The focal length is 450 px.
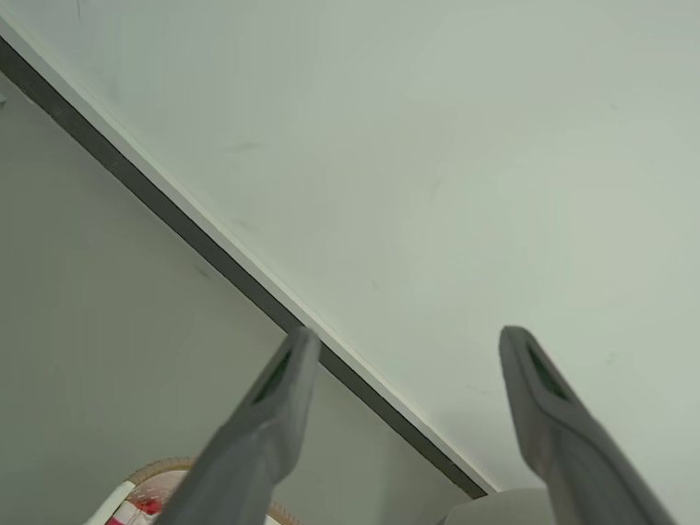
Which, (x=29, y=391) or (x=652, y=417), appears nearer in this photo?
(x=29, y=391)

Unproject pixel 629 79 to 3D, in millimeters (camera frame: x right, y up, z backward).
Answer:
(340, 224, -529)

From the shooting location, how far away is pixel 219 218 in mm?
746

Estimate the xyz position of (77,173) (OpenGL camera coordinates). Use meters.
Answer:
(-0.386, 0.126, -0.691)

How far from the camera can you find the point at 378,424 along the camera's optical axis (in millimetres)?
872

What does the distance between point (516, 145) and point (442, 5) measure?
0.19 metres

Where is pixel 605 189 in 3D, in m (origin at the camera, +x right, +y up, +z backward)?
(0.351, 0.102, -0.594)

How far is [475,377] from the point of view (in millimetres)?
801

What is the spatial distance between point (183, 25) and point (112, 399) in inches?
18.63

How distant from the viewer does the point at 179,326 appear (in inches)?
26.46

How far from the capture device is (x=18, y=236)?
57.5 centimetres

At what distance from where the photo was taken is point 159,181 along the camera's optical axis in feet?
2.37

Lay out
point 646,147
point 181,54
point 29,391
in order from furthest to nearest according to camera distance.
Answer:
point 181,54 → point 646,147 → point 29,391

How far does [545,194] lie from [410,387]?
1.431ft

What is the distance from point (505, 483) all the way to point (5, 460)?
0.89 metres

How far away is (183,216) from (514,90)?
52.0cm

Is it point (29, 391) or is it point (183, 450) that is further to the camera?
point (183, 450)

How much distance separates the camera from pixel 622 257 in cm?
63.4

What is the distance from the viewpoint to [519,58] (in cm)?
54.7

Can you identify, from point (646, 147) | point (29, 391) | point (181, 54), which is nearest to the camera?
point (29, 391)

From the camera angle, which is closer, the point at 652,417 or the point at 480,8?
the point at 480,8

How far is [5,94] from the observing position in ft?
2.21

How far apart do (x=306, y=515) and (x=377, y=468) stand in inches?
8.01
